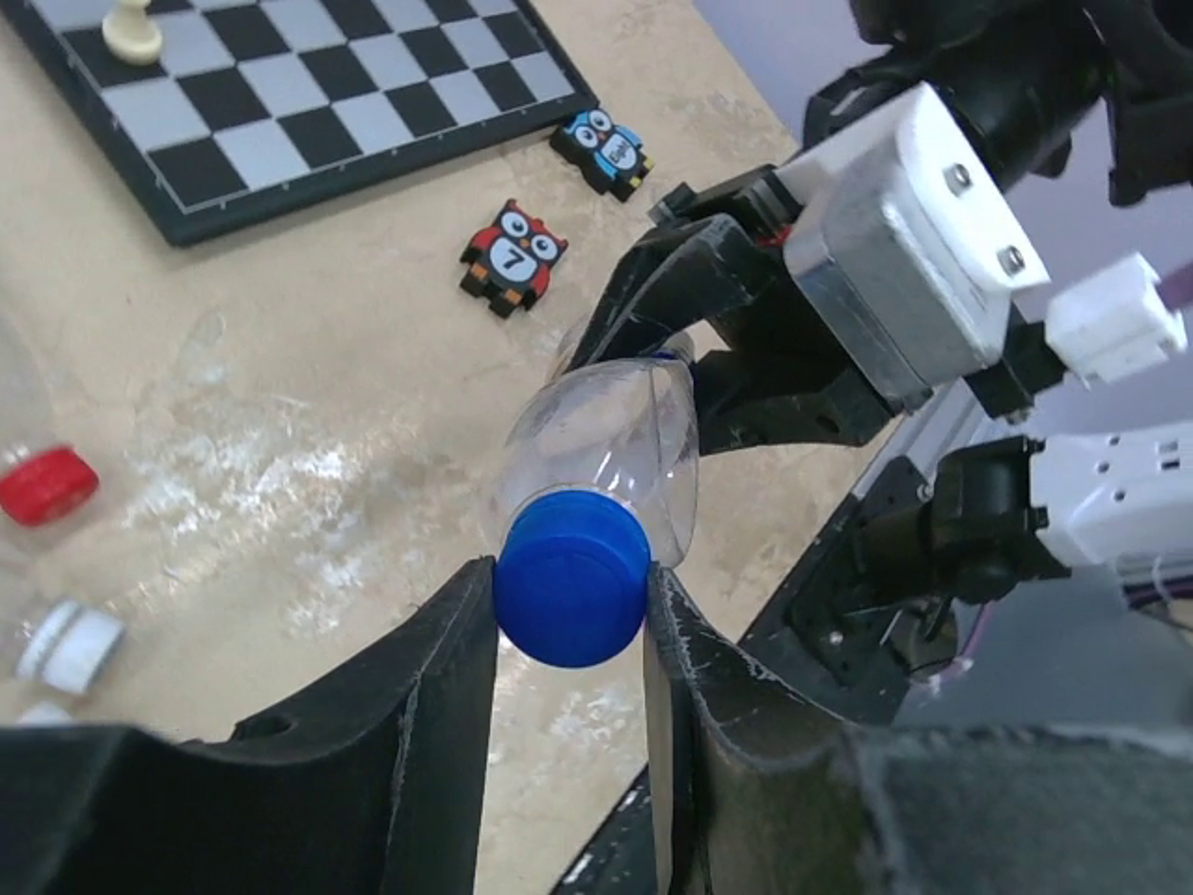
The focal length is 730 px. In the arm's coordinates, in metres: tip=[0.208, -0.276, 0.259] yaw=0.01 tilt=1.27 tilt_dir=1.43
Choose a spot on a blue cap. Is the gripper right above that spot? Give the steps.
Blue cap: pixel (573, 567)
Spot straight below the gripper: (568, 573)
Gap right in the picture ≈ -0.002 m
Gap up in the picture ≈ -0.001 m
Picture right, in the arm's axes = (cos(yaw), sin(yaw)) = (cos(0.01), sin(0.01)) = (1.000, 0.010)
Picture up, in the arm's axes = (-sin(yaw), cos(yaw)) = (-0.010, 1.000)
Move = gap right · picture right + gap up · picture up = -0.002 · (1.000, 0.010) + (-0.001) · (-0.010, 1.000) = (-0.002, -0.001) m
Target = tip + move = (0.208, -0.276) + (-0.002, -0.001) = (0.206, -0.277) m
Distance to move = √((-0.002)² + (-0.001)²) = 0.002 m
Lined up (within 0.02 m)? 0.002 < 0.02, so yes
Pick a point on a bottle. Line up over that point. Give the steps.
Bottle: pixel (589, 502)
Spot straight below the gripper: (568, 573)
Gap right in the picture ≈ 0.003 m
Gap up in the picture ≈ 0.015 m
Picture right, in the arm's axes = (cos(yaw), sin(yaw)) = (cos(0.01), sin(0.01)) = (1.000, 0.010)
Picture up, in the arm's axes = (-sin(yaw), cos(yaw)) = (-0.010, 1.000)
Move = gap right · picture right + gap up · picture up = 0.003 · (1.000, 0.010) + 0.015 · (-0.010, 1.000) = (0.003, 0.015) m
Target = tip + move = (0.208, -0.276) + (0.003, 0.015) = (0.211, -0.261) m
Distance to move = √(0.003² + 0.015²) = 0.015 m
Lined up to begin with (within 0.02 m)? 0.015 < 0.02, so yes
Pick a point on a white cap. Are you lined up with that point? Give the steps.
White cap: pixel (77, 638)
Spot straight below the gripper: (568, 573)
Gap right in the picture ≈ -0.108 m
Gap up in the picture ≈ 0.004 m
Picture right, in the arm's axes = (cos(yaw), sin(yaw)) = (cos(0.01), sin(0.01)) = (1.000, 0.010)
Picture up, in the arm's axes = (-sin(yaw), cos(yaw)) = (-0.010, 1.000)
Move = gap right · picture right + gap up · picture up = -0.108 · (1.000, 0.010) + 0.004 · (-0.010, 1.000) = (-0.108, 0.003) m
Target = tip + move = (0.208, -0.276) + (-0.108, 0.003) = (0.100, -0.273) m
Distance to move = √((-0.108)² + 0.003²) = 0.108 m
Lined up (within 0.02 m)? 0.108 ≥ 0.02, so no
